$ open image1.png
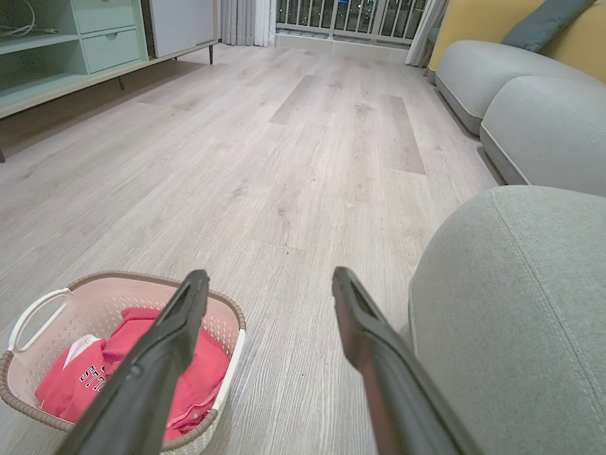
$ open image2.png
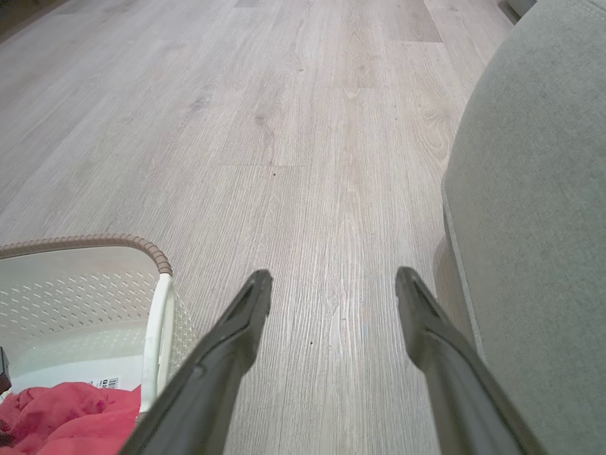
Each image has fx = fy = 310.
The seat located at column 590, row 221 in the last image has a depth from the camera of 154 mm.
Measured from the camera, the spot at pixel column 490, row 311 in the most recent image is 249 mm away.
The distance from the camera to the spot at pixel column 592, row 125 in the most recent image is 160 mm.
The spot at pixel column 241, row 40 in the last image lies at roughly 1044 mm from the camera.
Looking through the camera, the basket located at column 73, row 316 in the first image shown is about 473 mm away.
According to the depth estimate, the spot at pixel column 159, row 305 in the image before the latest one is 529 mm from the camera.
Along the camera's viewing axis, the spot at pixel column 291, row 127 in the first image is 1614 mm out.
